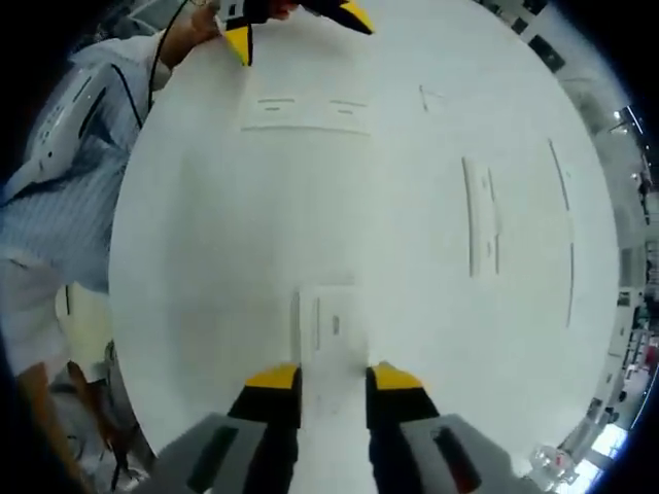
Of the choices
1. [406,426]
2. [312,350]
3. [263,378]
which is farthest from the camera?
[312,350]

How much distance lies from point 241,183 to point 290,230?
2.08 inches

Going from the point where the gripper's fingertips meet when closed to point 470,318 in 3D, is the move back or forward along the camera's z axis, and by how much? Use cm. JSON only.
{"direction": "forward", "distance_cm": 2.0}

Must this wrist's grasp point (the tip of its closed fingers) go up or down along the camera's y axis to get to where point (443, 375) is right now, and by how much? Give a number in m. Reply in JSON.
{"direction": "down", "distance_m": 0.038}

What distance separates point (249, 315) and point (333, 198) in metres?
0.099

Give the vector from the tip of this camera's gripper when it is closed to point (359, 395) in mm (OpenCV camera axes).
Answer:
(7, 31, -7)

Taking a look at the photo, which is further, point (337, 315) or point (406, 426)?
point (337, 315)

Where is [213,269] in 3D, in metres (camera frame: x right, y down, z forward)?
(-0.084, 0.005, 0.139)

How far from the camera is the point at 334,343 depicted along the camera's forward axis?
11.9 cm

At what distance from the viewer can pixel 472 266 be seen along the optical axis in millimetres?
150

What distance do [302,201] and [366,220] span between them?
0.046m

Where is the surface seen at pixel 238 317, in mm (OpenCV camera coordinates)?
(-65, 38, 139)

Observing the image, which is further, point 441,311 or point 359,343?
point 441,311

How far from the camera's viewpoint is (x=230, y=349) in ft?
0.450

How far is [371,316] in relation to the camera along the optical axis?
0.471ft

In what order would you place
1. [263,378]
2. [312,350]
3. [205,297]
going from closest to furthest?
[263,378], [312,350], [205,297]

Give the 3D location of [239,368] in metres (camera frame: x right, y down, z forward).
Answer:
(-0.068, 0.079, 0.137)

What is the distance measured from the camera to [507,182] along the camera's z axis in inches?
6.15

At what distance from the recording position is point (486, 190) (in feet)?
0.503

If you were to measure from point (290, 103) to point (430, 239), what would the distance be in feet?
0.525

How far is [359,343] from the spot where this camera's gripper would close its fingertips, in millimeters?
11

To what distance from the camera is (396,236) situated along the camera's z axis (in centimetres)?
14.7

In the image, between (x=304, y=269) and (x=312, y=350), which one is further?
(x=304, y=269)

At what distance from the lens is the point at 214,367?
13.6 centimetres

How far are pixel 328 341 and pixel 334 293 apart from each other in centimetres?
2.8

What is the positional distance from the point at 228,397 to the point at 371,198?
19.0 centimetres

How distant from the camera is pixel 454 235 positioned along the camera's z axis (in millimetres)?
150
